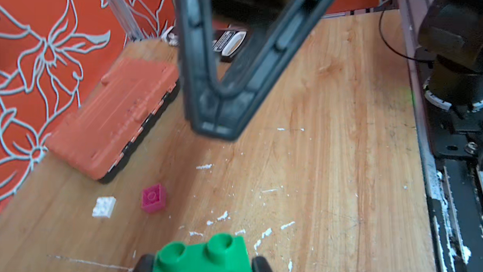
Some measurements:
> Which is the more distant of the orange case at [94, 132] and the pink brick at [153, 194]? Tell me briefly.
It would be the orange case.
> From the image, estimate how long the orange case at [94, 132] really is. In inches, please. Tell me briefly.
Looks like 10.4 inches.
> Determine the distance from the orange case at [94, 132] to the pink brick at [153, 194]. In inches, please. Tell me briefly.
About 7.1 inches apart.
